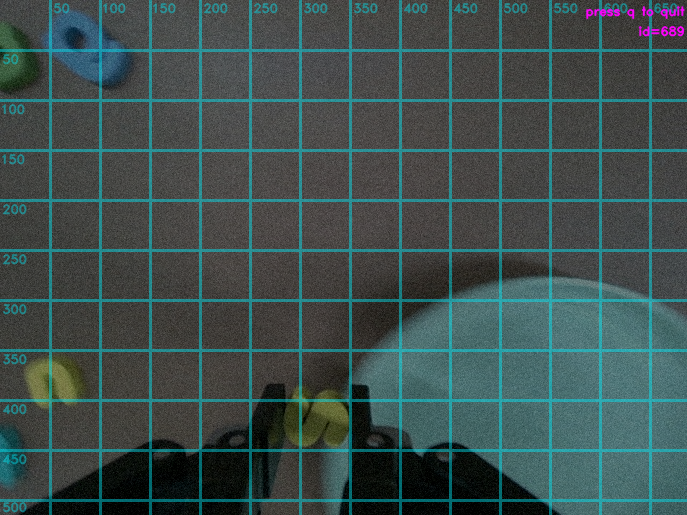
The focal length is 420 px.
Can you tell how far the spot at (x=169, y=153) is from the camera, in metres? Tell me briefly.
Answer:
Somewhere near 0.202 m.
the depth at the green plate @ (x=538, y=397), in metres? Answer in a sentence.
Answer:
The depth is 0.212 m.
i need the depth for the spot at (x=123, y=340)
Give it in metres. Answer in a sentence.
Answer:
It's roughly 0.219 m from the lens.
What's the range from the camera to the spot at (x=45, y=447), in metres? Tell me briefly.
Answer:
0.231 m or so.
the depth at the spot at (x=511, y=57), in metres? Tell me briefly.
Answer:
Looks like 0.191 m.
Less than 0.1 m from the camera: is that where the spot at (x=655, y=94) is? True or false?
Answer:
False.
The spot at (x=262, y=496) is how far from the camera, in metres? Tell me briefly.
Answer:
About 0.126 m from the camera.
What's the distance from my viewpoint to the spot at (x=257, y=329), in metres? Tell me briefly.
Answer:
0.216 m.
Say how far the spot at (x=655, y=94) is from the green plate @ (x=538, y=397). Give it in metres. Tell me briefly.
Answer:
Just about 0.156 m.
